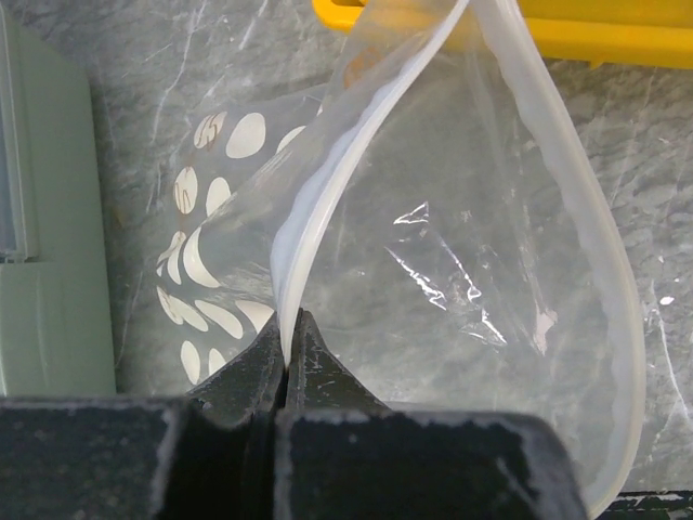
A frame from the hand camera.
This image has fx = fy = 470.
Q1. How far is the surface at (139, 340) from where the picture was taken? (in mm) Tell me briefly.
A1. It's about 379 millimeters away.

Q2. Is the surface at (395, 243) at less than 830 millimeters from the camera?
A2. Yes.

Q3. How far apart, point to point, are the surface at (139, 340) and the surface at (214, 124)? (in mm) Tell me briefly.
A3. They're about 188 millimeters apart.

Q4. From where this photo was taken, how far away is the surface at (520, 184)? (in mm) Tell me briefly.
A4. Looks like 346 millimeters.

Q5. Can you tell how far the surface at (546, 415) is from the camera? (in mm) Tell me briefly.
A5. The depth is 346 millimeters.

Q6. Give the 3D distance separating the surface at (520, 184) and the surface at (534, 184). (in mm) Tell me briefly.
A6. approx 10 millimeters

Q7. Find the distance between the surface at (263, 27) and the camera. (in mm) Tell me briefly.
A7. It's 358 millimeters away.

